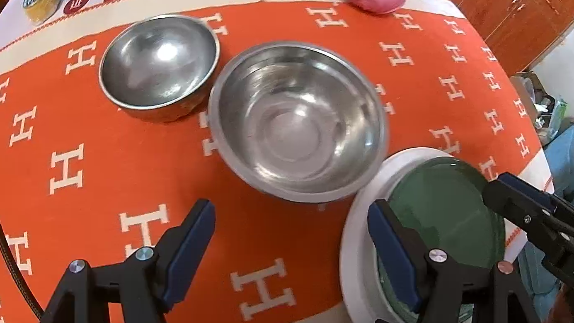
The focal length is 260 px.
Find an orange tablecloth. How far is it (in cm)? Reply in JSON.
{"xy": [83, 172], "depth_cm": 18.5}
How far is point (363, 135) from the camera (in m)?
0.23
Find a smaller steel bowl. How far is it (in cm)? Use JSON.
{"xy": [160, 66], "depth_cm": 21.8}
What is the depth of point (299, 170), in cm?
23.2
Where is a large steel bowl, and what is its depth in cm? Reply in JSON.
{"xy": [299, 122], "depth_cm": 25.5}
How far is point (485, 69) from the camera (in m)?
0.41
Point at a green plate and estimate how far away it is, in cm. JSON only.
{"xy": [444, 230], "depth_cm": 20.2}
